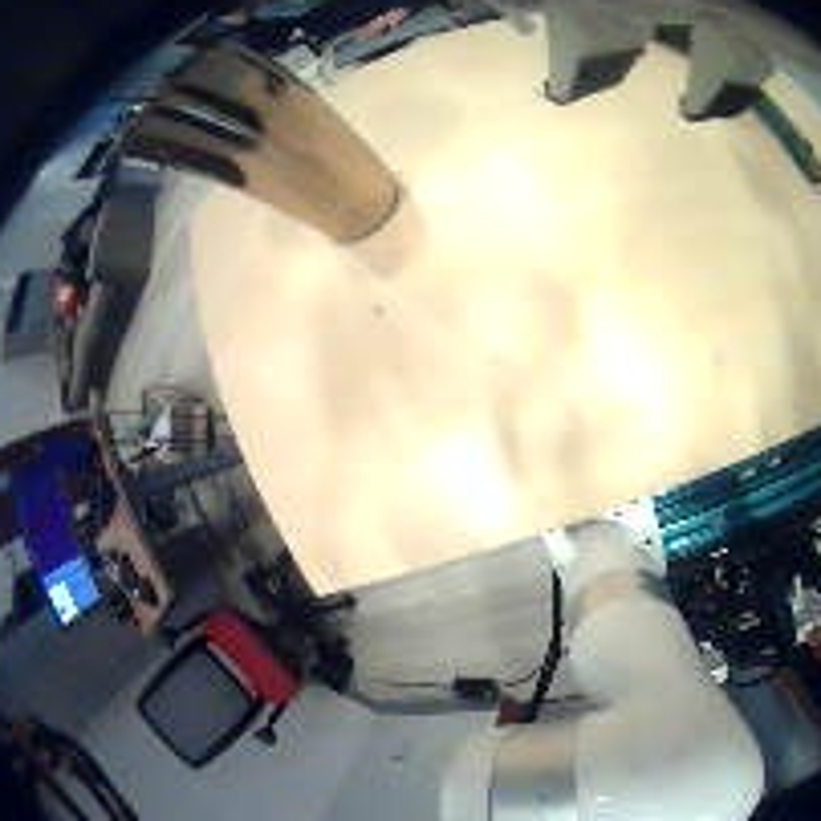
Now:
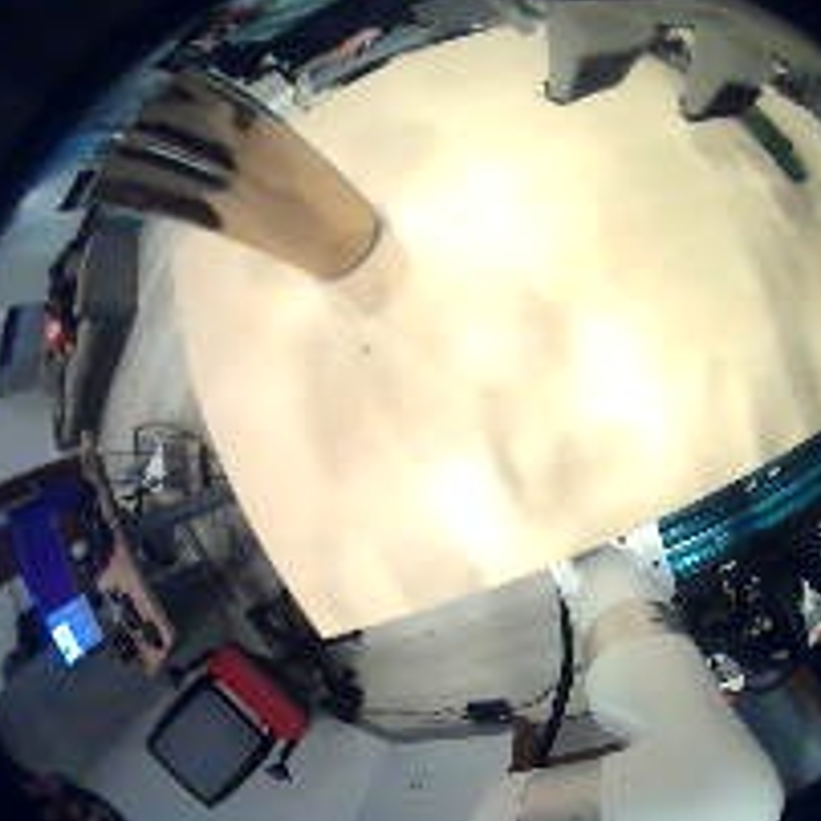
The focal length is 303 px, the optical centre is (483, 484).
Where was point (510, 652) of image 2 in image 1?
[501, 630]
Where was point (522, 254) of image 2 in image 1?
[536, 228]
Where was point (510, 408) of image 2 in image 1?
[515, 376]
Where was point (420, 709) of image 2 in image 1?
[409, 681]
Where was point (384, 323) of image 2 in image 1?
[397, 287]
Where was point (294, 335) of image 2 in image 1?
[309, 296]
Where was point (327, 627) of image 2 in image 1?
[320, 586]
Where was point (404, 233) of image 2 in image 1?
[422, 203]
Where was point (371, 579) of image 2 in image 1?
[369, 538]
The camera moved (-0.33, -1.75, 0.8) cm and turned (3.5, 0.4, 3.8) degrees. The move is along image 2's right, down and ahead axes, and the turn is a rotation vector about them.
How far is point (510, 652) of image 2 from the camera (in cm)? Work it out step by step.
Match in image 1: (501, 630)
Lens distortion: too large to triangulate
Estimated depth: about 134.2 cm
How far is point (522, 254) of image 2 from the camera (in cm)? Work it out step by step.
Match in image 1: (536, 228)
Lens distortion: too large to triangulate
Estimated depth: about 24.6 cm
